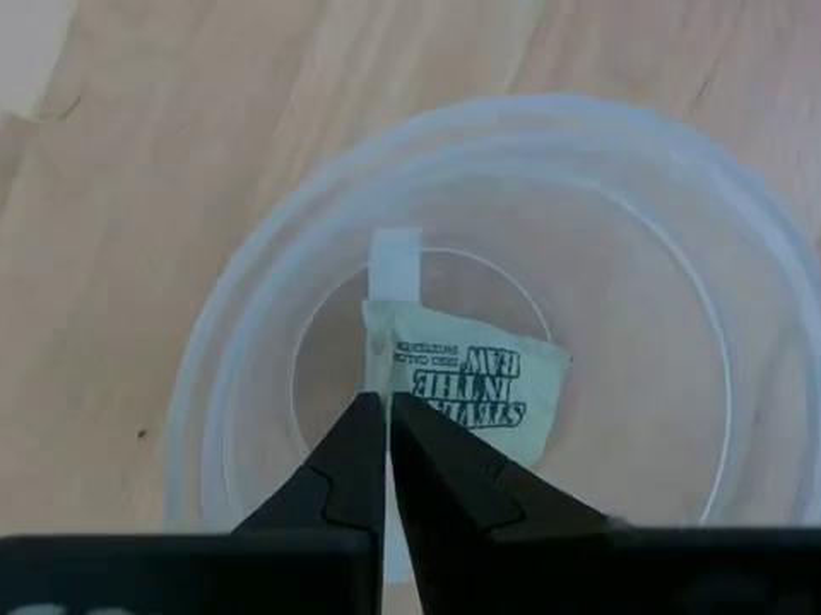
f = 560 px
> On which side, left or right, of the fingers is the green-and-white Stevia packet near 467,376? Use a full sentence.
The lateral correction needed for the green-and-white Stevia packet near 467,376 is to the right.
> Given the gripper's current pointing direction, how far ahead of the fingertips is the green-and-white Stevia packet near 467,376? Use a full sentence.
The forward distance from the fingertips along the tool axis to the green-and-white Stevia packet near 467,376 is 19 millimetres.
